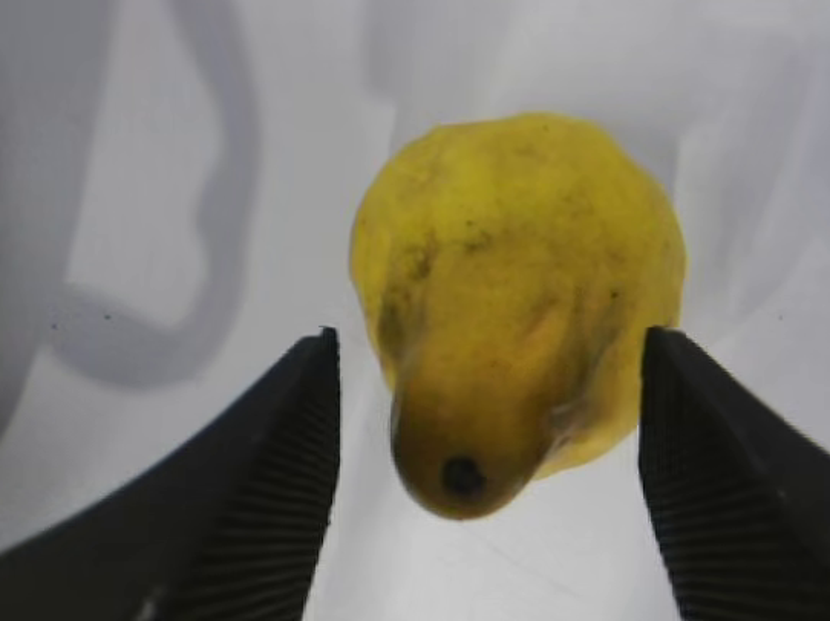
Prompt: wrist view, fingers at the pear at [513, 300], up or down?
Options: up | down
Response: up

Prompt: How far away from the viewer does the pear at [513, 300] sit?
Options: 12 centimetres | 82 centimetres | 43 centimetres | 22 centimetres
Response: 12 centimetres

